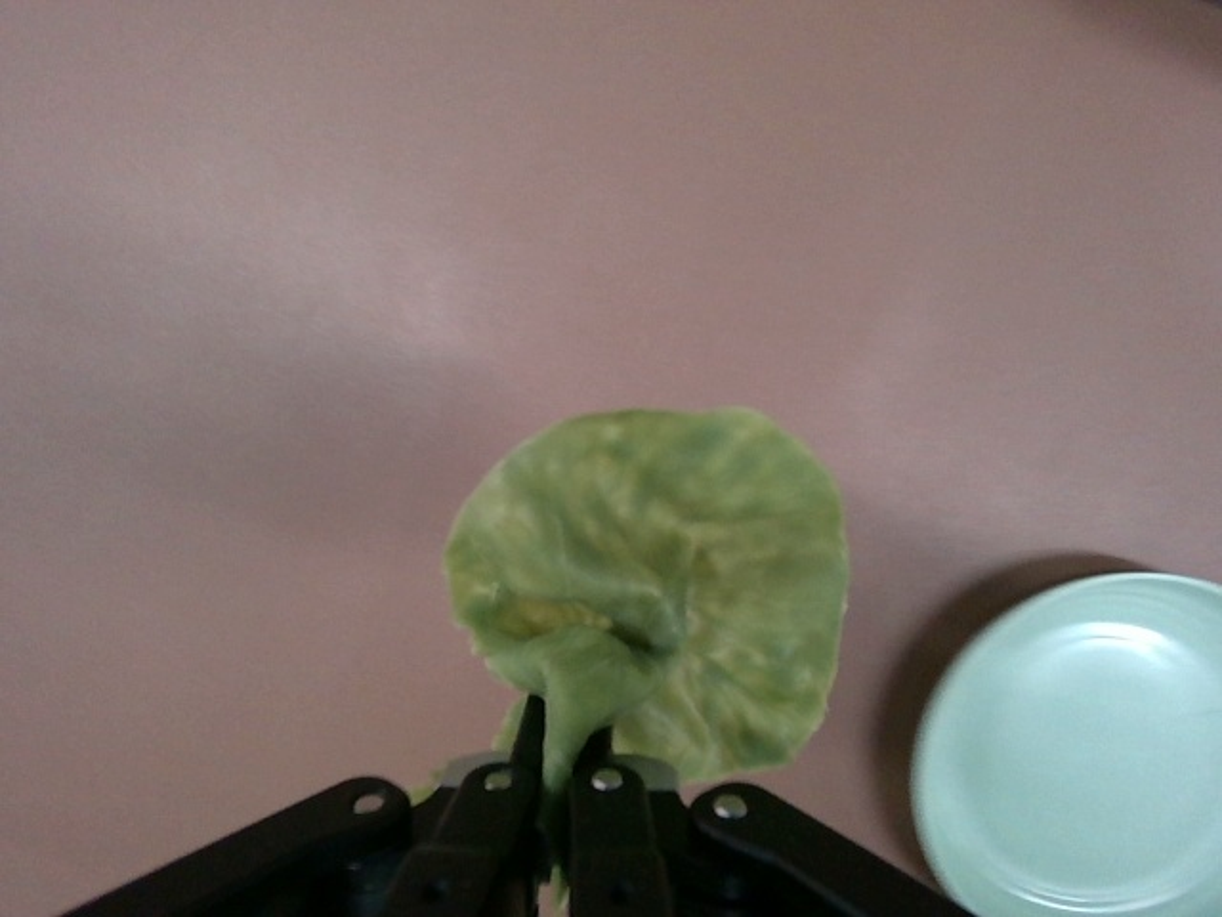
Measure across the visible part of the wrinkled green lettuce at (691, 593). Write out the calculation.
Physical size: about 9.2 cm
Endpoints: (454, 610), (847, 582)
Size in the image = sqrt((847 - 454)^2 + (610 - 582)^2) = 394 px
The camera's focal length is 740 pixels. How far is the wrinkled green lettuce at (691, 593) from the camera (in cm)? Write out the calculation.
Depth = focal length * physical size / size in the image = 740 * 9.2 / 394 = 17.3 cm
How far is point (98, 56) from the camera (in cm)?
35.0
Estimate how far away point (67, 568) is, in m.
0.373
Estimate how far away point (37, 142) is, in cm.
35.4
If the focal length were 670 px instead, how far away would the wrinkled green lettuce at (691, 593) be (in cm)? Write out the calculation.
Depth = focal length * physical size / size in the image = 670 * 9.2 / 394 = 15.6 cm
